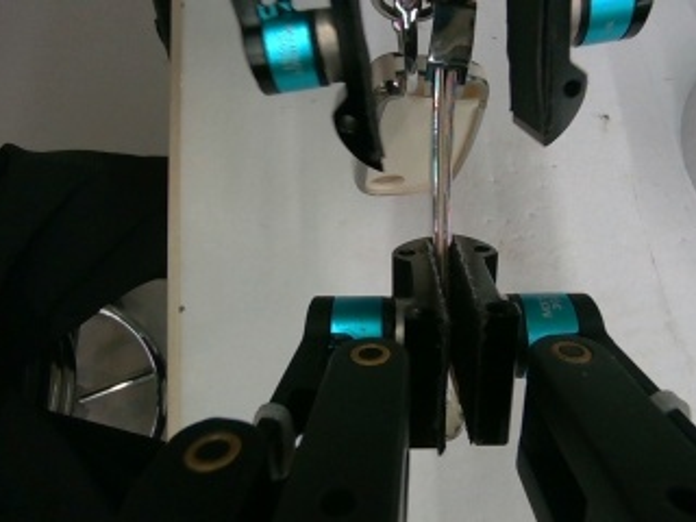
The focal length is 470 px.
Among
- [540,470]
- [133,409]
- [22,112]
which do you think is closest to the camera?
[540,470]

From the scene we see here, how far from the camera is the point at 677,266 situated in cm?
25.5

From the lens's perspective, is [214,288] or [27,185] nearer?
[214,288]

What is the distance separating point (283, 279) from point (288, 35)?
0.568 ft

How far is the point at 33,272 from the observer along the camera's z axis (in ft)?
1.271

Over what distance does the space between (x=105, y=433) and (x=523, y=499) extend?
30.2 centimetres

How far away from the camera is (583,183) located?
271mm

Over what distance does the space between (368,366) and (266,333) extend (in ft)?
0.619

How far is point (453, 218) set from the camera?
10.42 inches

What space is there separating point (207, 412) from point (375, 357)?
191 mm

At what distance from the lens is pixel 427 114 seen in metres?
0.132

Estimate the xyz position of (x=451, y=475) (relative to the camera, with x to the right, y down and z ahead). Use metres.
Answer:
(0.050, 0.104, 0.225)

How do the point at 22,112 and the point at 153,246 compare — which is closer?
the point at 153,246

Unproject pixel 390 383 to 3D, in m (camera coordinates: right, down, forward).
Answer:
(0.006, 0.016, 0.061)

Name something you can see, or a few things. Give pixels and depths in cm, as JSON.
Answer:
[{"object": "rod", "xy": [438, 153], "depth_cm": 9.4}]

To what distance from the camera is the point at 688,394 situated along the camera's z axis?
0.234 meters

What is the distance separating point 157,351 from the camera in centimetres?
86.0

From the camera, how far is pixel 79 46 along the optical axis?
118.8cm
